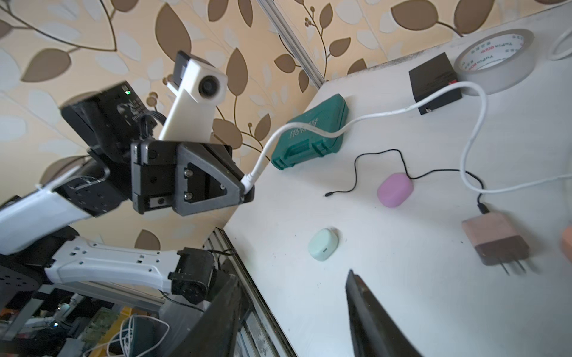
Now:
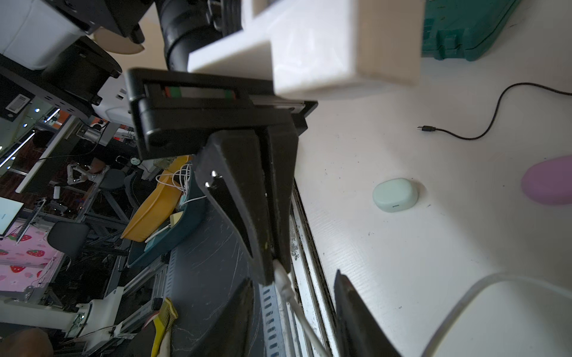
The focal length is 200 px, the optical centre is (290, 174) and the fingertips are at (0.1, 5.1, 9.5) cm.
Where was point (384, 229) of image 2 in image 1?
[325, 274]
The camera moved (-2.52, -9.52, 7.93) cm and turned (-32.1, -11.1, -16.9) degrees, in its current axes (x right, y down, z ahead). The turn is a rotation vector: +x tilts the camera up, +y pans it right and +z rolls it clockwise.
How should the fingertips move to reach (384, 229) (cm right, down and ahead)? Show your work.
In image 1: (325, 274)
Lens distortion: small
With the camera's turn undone = (325, 274) rotated by (32.1, 11.1, 16.9) degrees = (348, 168)
Parallax in y = 168 - 229 = -61 px
Pixels from centre = 168 - 174 = -6 px
Depth = (focal length * move down - pixels from centre * move ahead) / parallax = (200 * (-9.52) - (-6) * 7.93) / (-61) = (-1904 - (-47.58)) / (-61) = -1856.42 / (-61) = 30.4 cm
Right of the camera: about 14.1 cm
Down from the camera: about 7.8 cm
From the fingertips = (right, down, depth) - fingertips = (14.1, 7.8, 30.4) - (0.1, 5.1, 9.5) = (14.0, 2.7, 20.9) cm
Would the fingertips close on that exact spot? no
